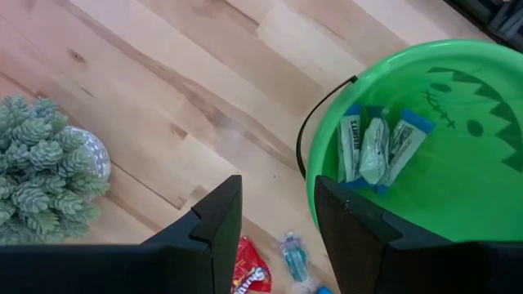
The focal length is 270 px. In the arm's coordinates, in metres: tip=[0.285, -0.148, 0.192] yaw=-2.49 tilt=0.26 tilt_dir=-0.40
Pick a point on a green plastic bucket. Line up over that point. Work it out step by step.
Green plastic bucket: pixel (453, 80)
Where the gripper would land: (292, 138)
Error right in the image ≈ 0.119 m
Error up in the image ≈ 0.054 m
Image right, in the arm's axes = (cos(yaw), sin(yaw)) = (cos(-2.49), sin(-2.49)) = (-0.795, -0.606)
Image up, in the arm's axes = (-sin(yaw), cos(yaw)) = (0.606, -0.795)
Move = error right × image right + error up × image up = 0.119 × (-0.795, -0.606) + 0.054 × (0.606, -0.795) = (-0.062, -0.115) m
Goal = tip + move = (0.285, -0.148) + (-0.062, -0.115) = (0.223, -0.263) m
Distance to move = √((-0.062)² + (-0.115)²) = 0.131 m
Lined up to begin with (within 0.02 m)? 0.131 ≥ 0.02, so no
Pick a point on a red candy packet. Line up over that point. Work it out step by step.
Red candy packet: pixel (251, 278)
Where the gripper would land: (292, 138)
Error right in the image ≈ -0.046 m
Error up in the image ≈ -0.167 m
Image right, in the arm's axes = (cos(yaw), sin(yaw)) = (cos(-2.49), sin(-2.49)) = (-0.795, -0.606)
Image up, in the arm's axes = (-sin(yaw), cos(yaw)) = (0.606, -0.795)
Move = error right × image right + error up × image up = -0.046 × (-0.795, -0.606) + (-0.167) × (0.606, -0.795) = (-0.065, 0.161) m
Goal = tip + move = (0.285, -0.148) + (-0.065, 0.161) = (0.220, 0.013) m
Distance to move = √((-0.065)² + 0.161²) = 0.174 m
Lined up to begin with (within 0.02 m)? 0.174 ≥ 0.02, so no
